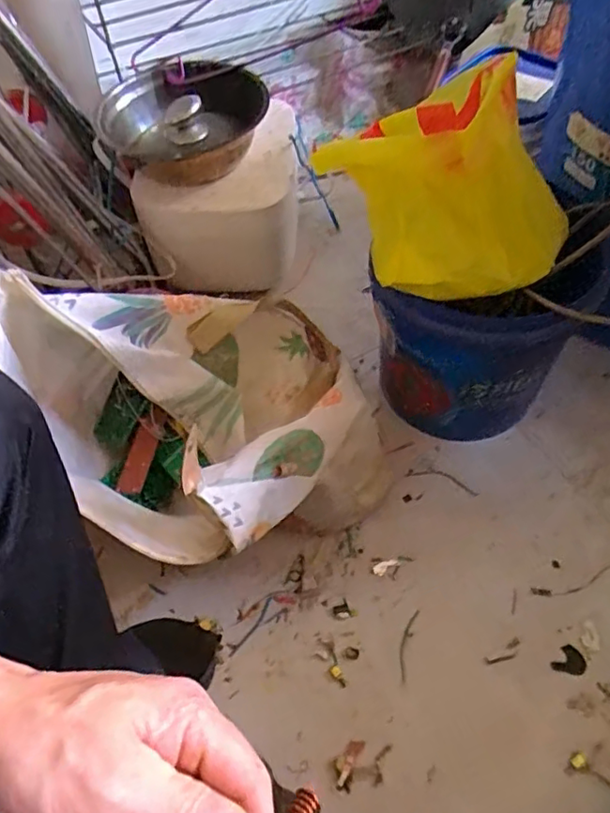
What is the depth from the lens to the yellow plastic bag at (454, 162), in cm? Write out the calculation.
Opposite edges: (309, 164), (516, 57)
Physical size parallel to the image plane ≈ 22.7 cm
Size in pixels = √((516 - 309)² + (164 - 57)²) = 233 px
Focal length ≈ 590 px
Depth = focal length × physical size / size in pixels = 590 × 22.7 / 233 = 57.5 cm
